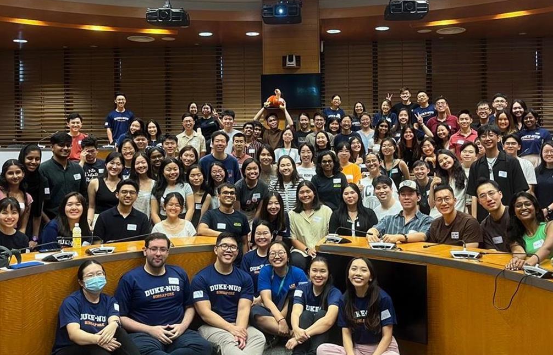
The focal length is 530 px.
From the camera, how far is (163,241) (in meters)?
3.79

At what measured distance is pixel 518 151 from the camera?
603 centimetres

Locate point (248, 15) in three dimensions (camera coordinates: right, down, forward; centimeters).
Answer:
(-46, -270, 896)

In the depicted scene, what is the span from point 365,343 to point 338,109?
5621 millimetres

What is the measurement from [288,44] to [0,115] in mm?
6565

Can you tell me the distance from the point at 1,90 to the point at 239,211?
29.1 feet

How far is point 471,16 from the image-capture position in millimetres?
8768

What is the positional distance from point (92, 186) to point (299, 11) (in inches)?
186

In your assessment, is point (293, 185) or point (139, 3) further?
point (139, 3)

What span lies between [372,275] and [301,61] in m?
6.24

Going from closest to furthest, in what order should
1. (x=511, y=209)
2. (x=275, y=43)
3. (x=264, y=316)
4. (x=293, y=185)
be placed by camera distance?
1. (x=511, y=209)
2. (x=264, y=316)
3. (x=293, y=185)
4. (x=275, y=43)

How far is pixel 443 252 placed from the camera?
3.69 metres

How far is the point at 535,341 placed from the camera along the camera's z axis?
9.50 ft

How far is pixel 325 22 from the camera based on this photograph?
923cm

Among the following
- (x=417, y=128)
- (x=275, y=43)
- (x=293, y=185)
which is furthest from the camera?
(x=275, y=43)

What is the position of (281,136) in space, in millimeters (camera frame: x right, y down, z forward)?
(68, -529, 6926)

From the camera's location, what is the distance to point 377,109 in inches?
427

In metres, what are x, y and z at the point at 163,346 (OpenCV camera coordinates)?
(-0.77, 1.16, 3.64)

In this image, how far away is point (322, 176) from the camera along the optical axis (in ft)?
16.9

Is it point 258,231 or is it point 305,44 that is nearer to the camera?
point 258,231

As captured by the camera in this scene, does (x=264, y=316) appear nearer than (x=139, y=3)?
Yes

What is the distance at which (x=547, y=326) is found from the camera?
2.79m

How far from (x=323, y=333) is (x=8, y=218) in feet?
7.57
